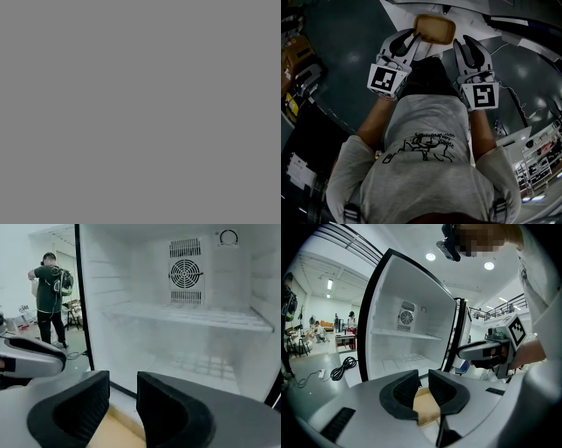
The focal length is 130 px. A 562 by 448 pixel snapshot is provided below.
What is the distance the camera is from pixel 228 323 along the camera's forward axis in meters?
0.201

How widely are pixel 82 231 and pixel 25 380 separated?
1.028 feet

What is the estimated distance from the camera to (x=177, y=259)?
0.334 meters

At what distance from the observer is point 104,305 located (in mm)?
334

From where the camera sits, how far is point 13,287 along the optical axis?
1677mm

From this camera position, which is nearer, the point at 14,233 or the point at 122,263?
the point at 122,263

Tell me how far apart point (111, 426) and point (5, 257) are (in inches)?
116.79

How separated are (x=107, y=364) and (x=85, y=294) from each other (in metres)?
0.217

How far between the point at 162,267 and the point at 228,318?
24.6 cm

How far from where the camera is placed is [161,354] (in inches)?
17.42

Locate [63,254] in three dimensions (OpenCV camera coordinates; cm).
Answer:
(-248.7, -260.6, 324.3)

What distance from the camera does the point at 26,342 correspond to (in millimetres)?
163

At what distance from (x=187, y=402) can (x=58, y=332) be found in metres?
2.476

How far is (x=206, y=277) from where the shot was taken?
0.319m

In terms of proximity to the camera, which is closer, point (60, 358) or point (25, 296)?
point (60, 358)

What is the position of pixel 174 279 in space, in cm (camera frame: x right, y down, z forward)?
(10.3, -16.3, 36.1)

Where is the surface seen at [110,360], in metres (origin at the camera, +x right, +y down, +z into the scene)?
(-0.091, 0.077, 0.403)

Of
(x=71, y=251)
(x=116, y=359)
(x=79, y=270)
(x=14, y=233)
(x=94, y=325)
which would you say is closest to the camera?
(x=79, y=270)

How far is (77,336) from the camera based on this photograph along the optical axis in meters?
2.845

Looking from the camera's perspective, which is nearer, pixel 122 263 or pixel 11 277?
pixel 122 263

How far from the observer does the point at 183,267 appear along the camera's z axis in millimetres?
329

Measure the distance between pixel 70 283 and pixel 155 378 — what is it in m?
2.250

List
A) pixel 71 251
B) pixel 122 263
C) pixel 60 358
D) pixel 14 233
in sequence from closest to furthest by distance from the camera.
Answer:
pixel 60 358 → pixel 122 263 → pixel 14 233 → pixel 71 251
